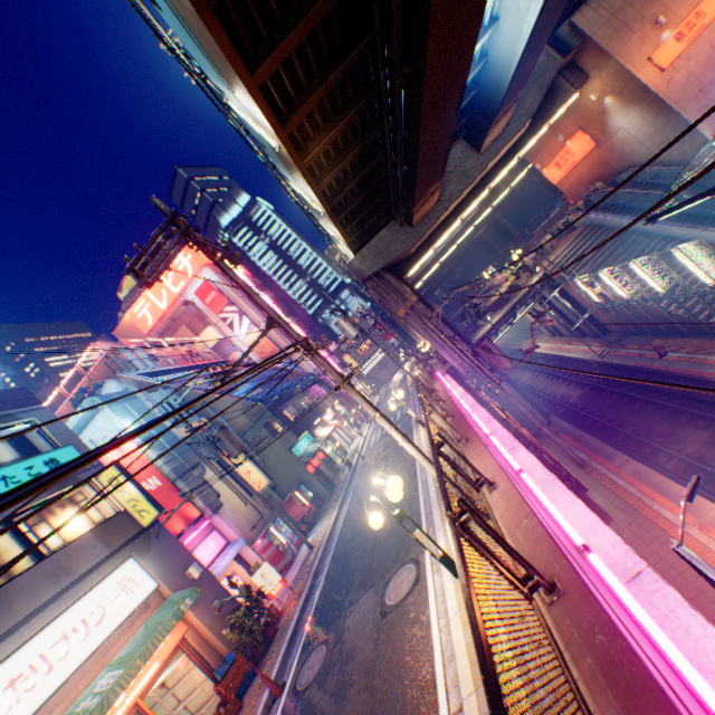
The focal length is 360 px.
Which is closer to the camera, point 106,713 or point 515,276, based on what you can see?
point 106,713

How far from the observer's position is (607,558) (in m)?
4.37

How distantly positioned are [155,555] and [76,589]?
2.50 metres

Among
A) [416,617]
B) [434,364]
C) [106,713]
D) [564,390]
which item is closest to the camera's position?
[416,617]

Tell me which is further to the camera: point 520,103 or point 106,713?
point 520,103

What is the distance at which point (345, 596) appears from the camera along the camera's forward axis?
419 inches

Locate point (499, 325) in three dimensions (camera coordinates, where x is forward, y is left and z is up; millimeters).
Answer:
(26172, -10428, 2331)

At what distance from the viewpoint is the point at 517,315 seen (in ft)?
87.1

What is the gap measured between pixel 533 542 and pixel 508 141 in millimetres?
22192

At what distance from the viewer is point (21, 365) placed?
6272 cm

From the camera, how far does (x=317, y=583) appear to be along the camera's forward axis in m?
13.3

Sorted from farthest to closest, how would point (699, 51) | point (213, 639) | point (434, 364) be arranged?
point (434, 364) > point (699, 51) > point (213, 639)

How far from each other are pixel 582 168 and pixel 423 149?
70.0ft

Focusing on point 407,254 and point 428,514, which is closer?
point 428,514

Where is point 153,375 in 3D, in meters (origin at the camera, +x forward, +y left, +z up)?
(30.28, 17.27, -1.56)

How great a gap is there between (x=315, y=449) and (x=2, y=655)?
1838cm

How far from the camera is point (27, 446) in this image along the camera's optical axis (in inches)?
491

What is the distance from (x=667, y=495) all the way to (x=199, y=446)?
69.8 ft

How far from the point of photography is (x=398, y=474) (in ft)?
52.1

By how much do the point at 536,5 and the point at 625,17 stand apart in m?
13.0

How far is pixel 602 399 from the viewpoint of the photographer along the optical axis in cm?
2119

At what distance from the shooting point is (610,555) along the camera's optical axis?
436cm

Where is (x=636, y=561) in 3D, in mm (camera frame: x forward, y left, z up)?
(4055, -3161, -2312)
